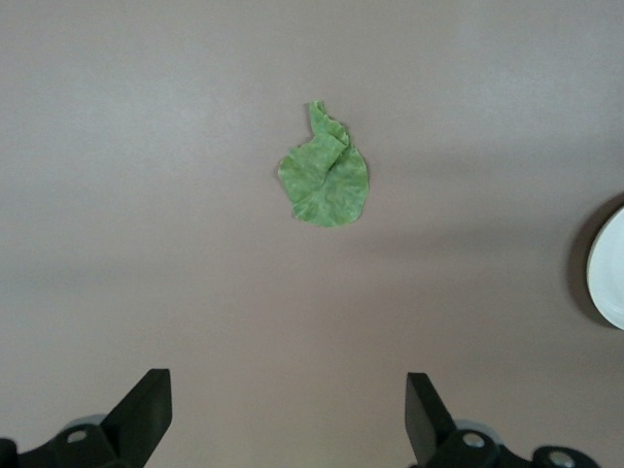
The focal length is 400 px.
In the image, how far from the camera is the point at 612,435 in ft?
1.918

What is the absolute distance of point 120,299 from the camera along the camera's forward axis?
1.753ft

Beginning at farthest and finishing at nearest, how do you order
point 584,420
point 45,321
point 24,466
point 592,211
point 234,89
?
point 584,420
point 45,321
point 592,211
point 234,89
point 24,466

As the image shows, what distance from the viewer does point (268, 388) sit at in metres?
0.565

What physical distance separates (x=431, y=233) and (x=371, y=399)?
0.255m

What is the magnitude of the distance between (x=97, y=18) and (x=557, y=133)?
0.559 m

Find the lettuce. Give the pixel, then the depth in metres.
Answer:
[325, 184], 0.494 metres

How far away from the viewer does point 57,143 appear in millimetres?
488

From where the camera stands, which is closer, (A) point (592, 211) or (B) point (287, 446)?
(A) point (592, 211)

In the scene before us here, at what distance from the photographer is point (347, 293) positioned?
53.2cm

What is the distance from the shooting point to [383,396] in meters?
0.568

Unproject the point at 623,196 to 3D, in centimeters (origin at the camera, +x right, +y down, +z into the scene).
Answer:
(39.7, -4.8, 50.3)

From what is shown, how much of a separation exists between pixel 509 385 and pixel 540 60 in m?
0.433

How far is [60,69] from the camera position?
18.45 inches

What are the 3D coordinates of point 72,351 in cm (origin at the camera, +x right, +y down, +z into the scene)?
(-33.5, 16.4, 55.2)

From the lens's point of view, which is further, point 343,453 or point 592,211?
point 343,453

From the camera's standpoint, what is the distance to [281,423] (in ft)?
1.897

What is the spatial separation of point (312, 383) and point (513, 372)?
0.287 metres
